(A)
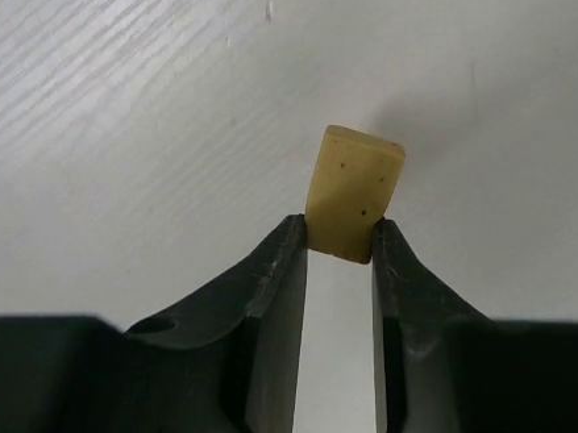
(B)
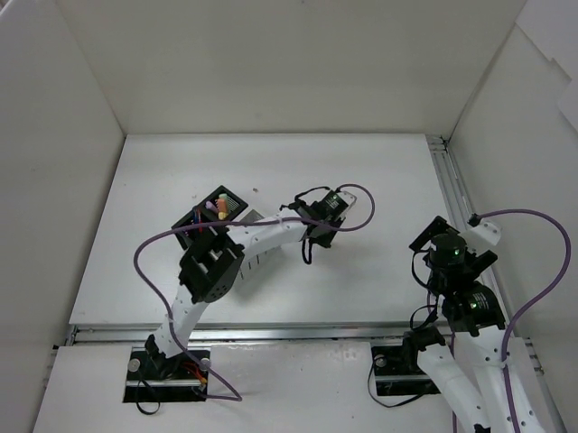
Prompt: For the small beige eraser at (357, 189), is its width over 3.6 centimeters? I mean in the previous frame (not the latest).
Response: Nope.

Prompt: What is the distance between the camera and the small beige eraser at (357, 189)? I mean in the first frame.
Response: 13.6 centimeters.

